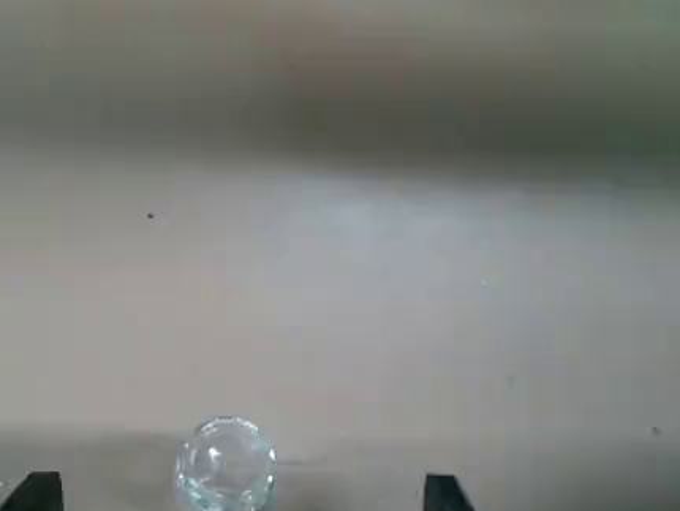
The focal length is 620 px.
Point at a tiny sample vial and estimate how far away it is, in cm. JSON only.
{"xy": [225, 465], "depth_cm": 16.6}
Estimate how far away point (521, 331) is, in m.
0.266
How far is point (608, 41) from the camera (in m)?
0.404
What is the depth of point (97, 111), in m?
0.318
